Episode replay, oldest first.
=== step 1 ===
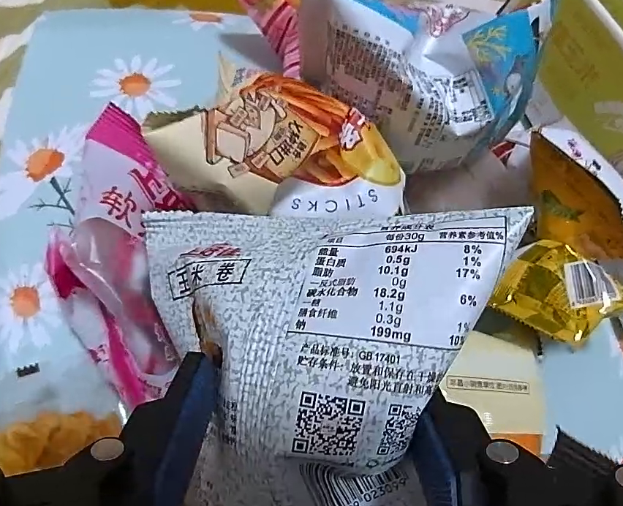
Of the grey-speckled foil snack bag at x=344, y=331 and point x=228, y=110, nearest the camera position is the grey-speckled foil snack bag at x=344, y=331.
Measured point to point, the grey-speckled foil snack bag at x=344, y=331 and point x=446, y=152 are 12.5 centimetres apart.
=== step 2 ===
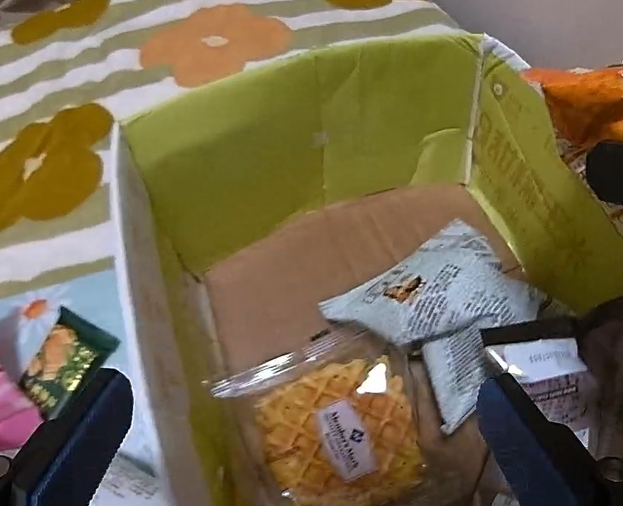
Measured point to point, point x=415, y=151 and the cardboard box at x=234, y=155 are 14.5 centimetres apart.
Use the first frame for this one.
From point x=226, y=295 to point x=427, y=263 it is 4.7 centimetres.
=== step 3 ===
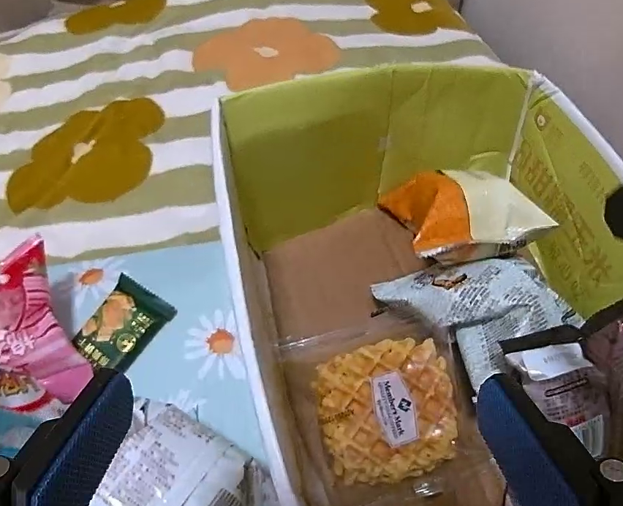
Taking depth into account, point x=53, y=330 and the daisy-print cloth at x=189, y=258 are 12.6 centimetres apart.
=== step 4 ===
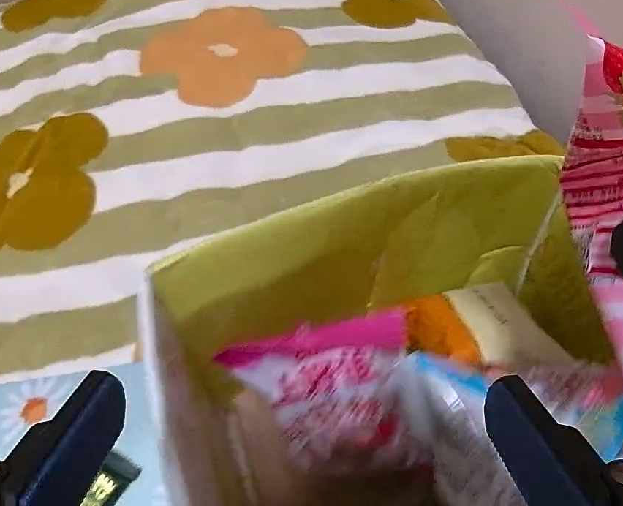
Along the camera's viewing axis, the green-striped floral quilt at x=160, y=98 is 66.1 centimetres out.
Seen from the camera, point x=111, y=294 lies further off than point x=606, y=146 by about 38.0 centimetres.
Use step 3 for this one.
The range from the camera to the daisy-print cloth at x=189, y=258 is 35.4 centimetres.
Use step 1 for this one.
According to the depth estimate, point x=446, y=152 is 18.9 centimetres from the camera.
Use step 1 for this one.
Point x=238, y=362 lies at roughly 9.8 centimetres from the camera.
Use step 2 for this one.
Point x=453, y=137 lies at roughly 33.2 centimetres from the camera.
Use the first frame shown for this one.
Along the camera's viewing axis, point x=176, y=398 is 9.0 centimetres out.
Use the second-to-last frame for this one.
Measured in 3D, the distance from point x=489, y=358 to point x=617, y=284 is 11.9 centimetres.
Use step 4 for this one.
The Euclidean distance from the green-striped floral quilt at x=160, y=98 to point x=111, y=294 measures 34.1 centimetres.
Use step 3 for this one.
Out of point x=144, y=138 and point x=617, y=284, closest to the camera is point x=617, y=284.
